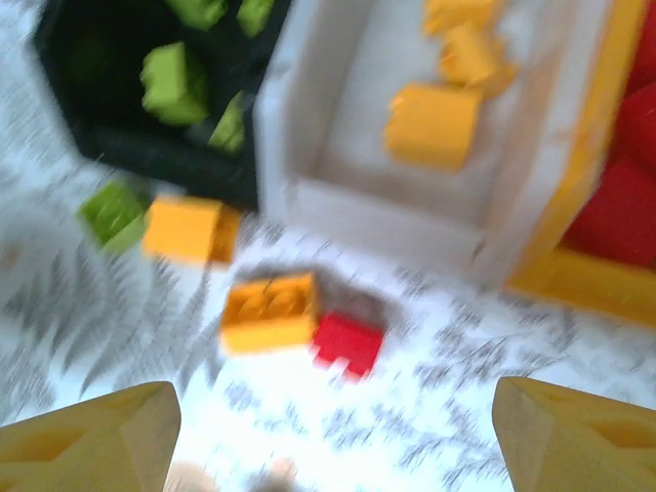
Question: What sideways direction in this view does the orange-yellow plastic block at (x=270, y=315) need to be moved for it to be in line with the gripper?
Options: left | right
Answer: right

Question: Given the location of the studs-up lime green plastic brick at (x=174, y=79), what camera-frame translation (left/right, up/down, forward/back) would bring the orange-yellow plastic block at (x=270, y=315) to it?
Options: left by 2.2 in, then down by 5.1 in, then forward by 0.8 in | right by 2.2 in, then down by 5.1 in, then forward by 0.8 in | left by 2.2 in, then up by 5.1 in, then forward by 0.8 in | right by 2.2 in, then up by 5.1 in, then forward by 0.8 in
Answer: left by 2.2 in, then up by 5.1 in, then forward by 0.8 in

